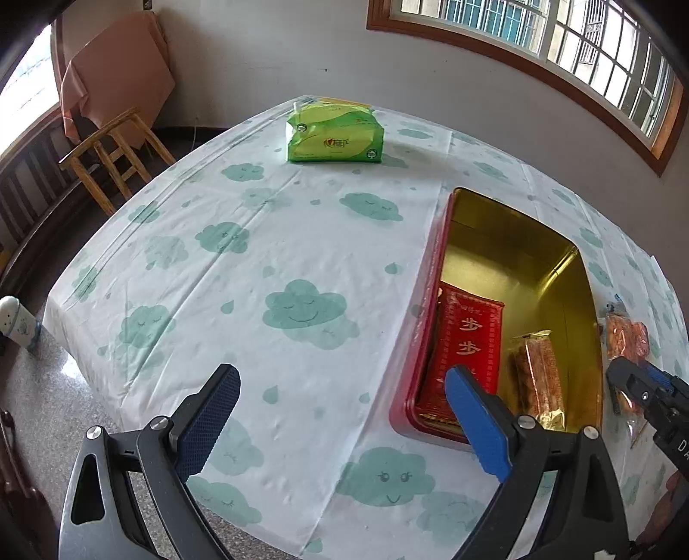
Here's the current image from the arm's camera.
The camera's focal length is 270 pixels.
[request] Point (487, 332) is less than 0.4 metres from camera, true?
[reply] yes
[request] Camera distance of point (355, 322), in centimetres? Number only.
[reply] 21.1
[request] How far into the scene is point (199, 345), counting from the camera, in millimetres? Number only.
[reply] 190
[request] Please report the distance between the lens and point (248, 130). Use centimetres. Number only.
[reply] 40.8
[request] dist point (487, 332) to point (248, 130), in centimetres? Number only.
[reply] 49.6
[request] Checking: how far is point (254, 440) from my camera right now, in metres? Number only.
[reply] 0.156
